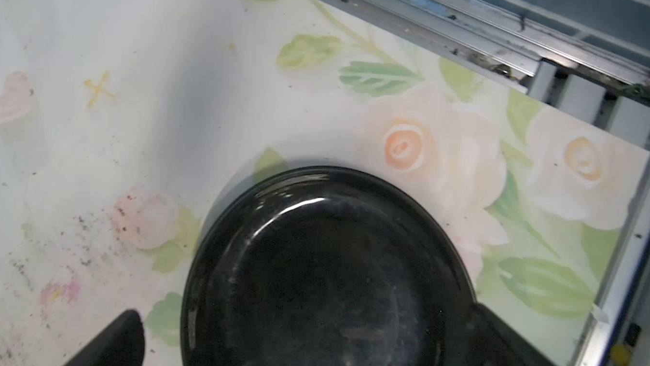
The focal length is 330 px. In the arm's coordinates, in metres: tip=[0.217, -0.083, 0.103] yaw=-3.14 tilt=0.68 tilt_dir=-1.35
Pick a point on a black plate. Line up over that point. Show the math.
Black plate: pixel (324, 286)
Where the gripper would land: (323, 267)
Offset right in the image: about 0.000 m
Offset up in the image: about -0.009 m
Image right, in the arm's axes = (cos(yaw), sin(yaw)) = (cos(-3.14), sin(-3.14)) = (-1.000, -0.002)
Image up, in the arm's axes = (-sin(yaw), cos(yaw)) = (0.002, -1.000)
Move = offset right * image right + offset up * image up = 0.000 * (-1.000, -0.002) + (-0.009) * (0.002, -1.000) = (0.000, 0.009) m
Target = tip + move = (0.217, -0.083) + (0.000, 0.009) = (0.217, -0.074) m
Length of the move = sqrt(0.000^2 + 0.009^2) = 0.009 m
Already lined up (within 0.02 m)? 0.009 < 0.02, so yes
